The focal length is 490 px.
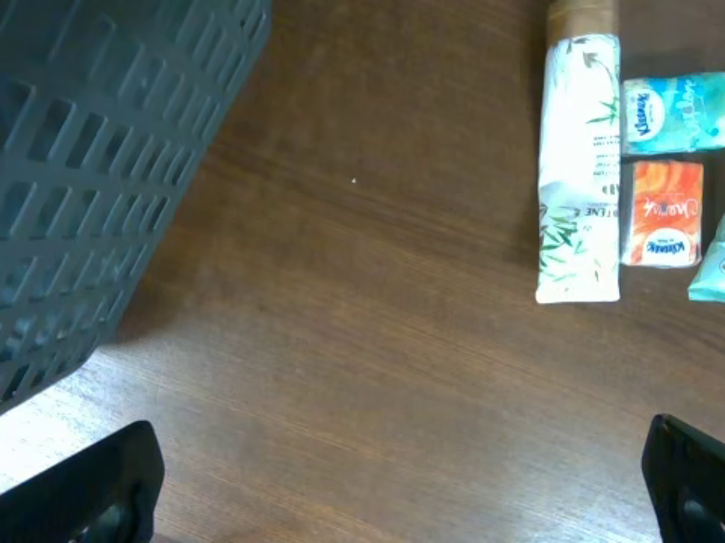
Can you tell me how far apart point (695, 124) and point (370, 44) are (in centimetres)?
24.3

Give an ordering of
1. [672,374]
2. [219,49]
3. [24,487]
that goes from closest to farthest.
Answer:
1. [24,487]
2. [219,49]
3. [672,374]

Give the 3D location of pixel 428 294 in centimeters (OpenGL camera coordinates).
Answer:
(5.2, -1.8, -37.9)

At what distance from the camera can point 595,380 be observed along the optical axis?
0.369 metres

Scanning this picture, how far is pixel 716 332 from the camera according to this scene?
14.03 inches

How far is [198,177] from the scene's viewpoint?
1.289 ft

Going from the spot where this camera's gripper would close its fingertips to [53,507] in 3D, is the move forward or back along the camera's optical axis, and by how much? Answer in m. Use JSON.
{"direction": "back", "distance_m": 0.021}

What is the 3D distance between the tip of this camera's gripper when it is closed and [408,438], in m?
0.310

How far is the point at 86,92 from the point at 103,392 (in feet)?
0.909

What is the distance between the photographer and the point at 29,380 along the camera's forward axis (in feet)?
0.995

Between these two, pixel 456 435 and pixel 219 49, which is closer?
pixel 219 49

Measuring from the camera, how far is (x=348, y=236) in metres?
0.383

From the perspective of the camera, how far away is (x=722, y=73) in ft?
1.046

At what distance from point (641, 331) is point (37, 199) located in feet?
1.280

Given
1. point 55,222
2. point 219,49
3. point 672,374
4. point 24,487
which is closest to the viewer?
point 24,487

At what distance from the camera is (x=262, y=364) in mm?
396

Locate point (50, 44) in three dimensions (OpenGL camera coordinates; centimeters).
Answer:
(-11.0, 8.1, -18.3)

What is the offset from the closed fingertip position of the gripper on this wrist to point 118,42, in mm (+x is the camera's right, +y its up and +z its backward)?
(-111, 131, -123)

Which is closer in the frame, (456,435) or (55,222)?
(55,222)

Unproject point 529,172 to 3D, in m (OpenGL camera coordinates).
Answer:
(0.128, 0.076, -0.366)

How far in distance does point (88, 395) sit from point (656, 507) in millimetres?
429

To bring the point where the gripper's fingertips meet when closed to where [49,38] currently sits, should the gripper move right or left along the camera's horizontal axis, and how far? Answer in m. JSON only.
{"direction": "left", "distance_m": 0.117}

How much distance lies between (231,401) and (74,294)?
5.86 inches

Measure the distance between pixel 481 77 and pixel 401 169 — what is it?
0.093 m

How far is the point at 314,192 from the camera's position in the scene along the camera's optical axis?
384 millimetres

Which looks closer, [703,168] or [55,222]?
[55,222]

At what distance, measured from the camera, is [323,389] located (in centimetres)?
39.2
